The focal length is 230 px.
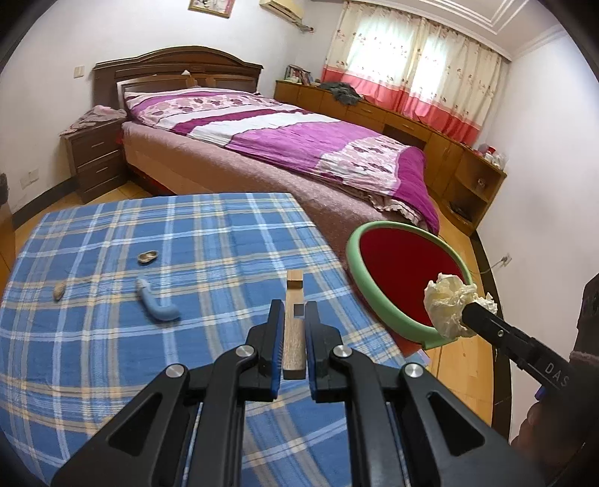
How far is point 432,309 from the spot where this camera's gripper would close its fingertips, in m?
0.11

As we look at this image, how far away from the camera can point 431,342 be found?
0.26 metres

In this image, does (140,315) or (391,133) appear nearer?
(140,315)

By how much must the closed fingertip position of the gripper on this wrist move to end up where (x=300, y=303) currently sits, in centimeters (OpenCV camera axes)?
(0.2, -0.2, 0.1)

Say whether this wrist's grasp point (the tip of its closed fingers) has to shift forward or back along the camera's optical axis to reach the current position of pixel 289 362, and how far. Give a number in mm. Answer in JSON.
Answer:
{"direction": "back", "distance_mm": 34}

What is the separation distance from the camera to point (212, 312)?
237 millimetres

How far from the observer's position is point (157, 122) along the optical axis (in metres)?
1.10

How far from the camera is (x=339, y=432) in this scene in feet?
0.53

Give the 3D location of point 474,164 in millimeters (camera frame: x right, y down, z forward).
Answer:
(1936, -908, 1839)

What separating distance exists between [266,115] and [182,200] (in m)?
1.40

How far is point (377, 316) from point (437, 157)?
2.81 metres

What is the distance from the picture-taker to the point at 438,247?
0.40 meters

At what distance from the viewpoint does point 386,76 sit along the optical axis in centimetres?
236.4

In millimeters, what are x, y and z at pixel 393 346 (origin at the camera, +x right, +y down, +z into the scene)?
(119, 121, 248)

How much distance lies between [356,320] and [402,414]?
22.3 cm

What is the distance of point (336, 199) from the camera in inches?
29.39

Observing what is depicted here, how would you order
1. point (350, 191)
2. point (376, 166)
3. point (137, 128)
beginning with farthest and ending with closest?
point (137, 128)
point (376, 166)
point (350, 191)

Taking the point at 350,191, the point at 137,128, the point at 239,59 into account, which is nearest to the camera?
the point at 350,191

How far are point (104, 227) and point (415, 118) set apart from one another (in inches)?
135.02

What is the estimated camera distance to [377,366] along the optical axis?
0.238 feet

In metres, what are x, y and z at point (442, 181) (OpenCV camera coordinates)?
(1.756, -0.800, 2.299)

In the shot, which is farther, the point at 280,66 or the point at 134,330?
the point at 280,66

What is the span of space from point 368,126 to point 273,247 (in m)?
2.91

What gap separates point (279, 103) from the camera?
2.22 meters

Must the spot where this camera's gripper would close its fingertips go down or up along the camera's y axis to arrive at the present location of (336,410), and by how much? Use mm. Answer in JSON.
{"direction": "down", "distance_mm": 122}

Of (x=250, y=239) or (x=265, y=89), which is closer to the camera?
(x=250, y=239)

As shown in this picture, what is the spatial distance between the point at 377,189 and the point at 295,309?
68.9cm
